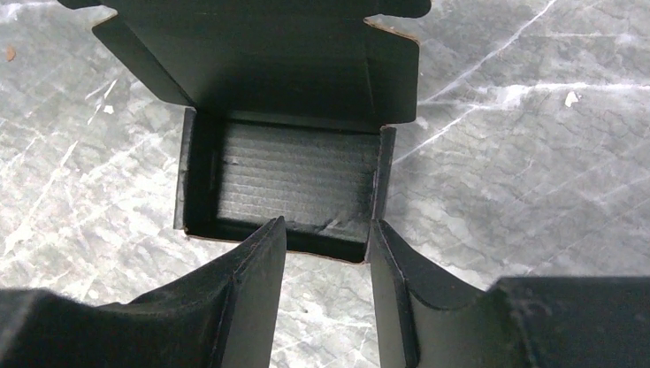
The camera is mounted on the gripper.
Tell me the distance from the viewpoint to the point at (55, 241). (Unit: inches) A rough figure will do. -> 12 in
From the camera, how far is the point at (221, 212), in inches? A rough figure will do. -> 11 in
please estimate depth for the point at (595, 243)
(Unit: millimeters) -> 214 mm
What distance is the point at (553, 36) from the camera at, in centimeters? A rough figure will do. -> 22 cm
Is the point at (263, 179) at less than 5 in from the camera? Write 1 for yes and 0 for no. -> 0
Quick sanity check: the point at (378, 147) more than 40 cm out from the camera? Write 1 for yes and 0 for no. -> 0
